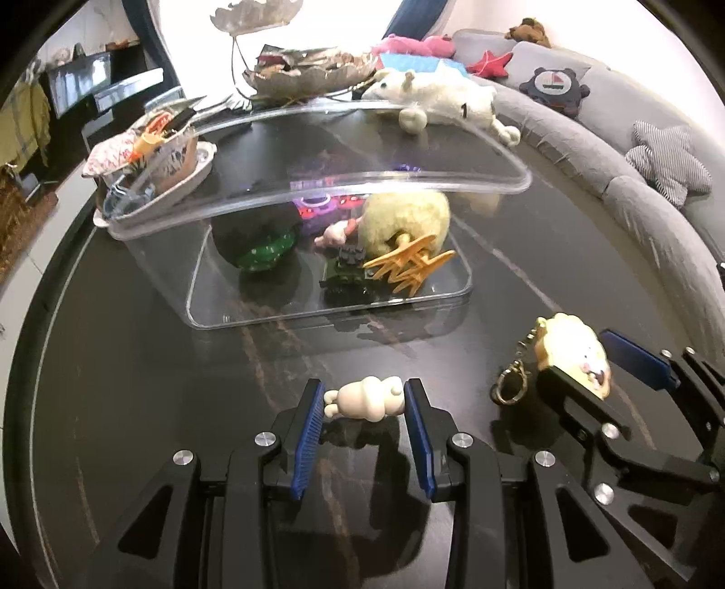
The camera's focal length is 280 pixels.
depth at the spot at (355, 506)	11.7 cm
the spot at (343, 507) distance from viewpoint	11.6 cm
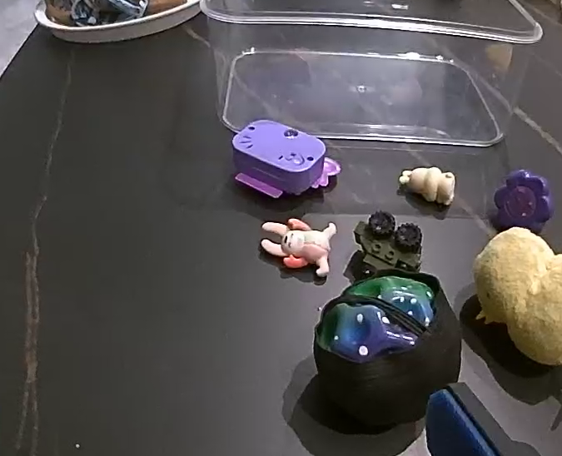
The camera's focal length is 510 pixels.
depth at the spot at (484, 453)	8.4 cm
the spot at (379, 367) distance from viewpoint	18.4 cm
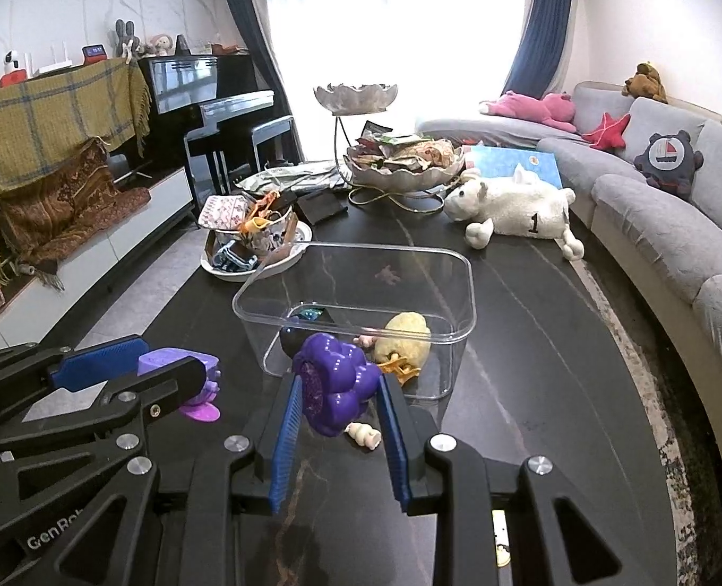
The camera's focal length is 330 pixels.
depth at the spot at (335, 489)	24.5 cm
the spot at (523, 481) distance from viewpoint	6.3 cm
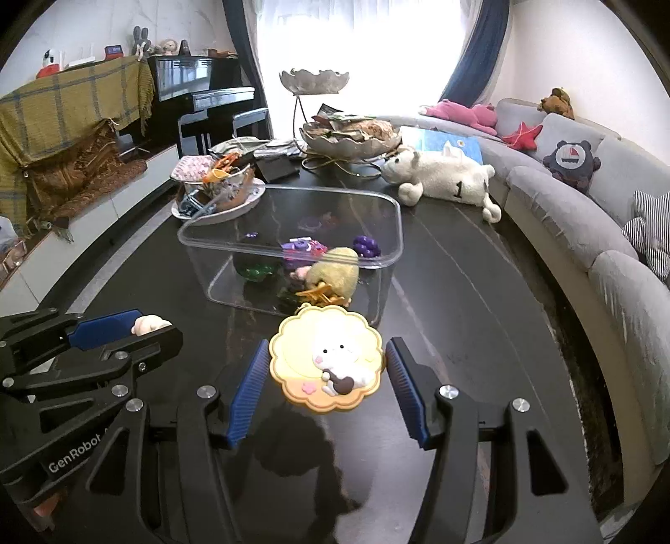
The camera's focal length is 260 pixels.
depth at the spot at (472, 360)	23.3 cm
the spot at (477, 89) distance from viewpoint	182.4 cm
